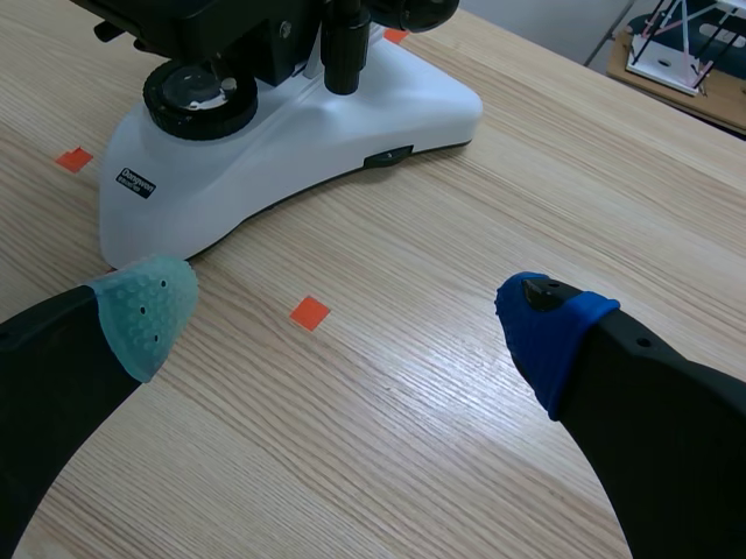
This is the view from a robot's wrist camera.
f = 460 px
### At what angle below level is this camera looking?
61°.

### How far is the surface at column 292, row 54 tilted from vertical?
15°.

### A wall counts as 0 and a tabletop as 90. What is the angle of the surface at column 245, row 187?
7°.

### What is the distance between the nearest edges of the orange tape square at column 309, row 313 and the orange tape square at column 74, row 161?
19.6 cm.

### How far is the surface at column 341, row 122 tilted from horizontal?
40°.

